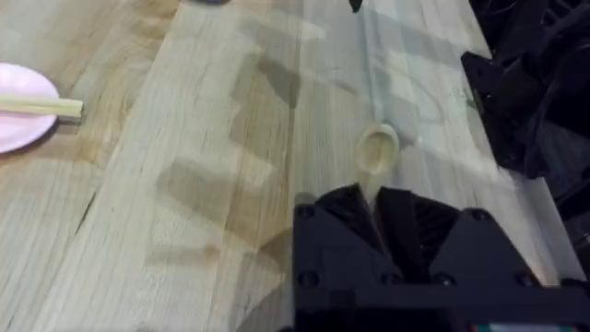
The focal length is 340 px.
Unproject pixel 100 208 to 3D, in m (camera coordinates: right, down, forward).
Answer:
(-0.128, 0.026, 0.224)

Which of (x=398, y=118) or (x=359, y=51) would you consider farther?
(x=359, y=51)

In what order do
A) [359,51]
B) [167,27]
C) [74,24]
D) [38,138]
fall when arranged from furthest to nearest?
[359,51] → [167,27] → [74,24] → [38,138]

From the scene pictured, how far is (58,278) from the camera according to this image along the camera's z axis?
0.196 m

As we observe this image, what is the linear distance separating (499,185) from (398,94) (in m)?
0.149

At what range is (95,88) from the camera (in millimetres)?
272

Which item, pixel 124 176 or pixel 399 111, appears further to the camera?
pixel 399 111

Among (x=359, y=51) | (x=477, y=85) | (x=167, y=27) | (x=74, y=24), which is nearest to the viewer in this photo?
(x=74, y=24)

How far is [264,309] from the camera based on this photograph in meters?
0.223

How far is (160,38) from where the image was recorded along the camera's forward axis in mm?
325

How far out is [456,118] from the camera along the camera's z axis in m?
0.407

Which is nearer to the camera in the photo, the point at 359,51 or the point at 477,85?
the point at 359,51

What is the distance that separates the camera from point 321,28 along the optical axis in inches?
16.54

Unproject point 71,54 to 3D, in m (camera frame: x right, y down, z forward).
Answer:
(-0.186, -0.096, 0.282)

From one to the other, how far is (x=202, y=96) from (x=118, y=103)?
68 millimetres

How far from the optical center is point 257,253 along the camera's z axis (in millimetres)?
242

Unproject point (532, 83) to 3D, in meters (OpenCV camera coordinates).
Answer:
(0.268, -0.096, 0.375)

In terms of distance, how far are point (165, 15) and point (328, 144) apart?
214 millimetres

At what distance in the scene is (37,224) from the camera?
8.17 inches

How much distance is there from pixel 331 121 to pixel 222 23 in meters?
0.162

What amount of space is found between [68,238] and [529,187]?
0.444 meters

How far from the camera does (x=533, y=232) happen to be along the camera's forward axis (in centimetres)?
34.4

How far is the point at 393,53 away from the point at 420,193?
0.210 metres
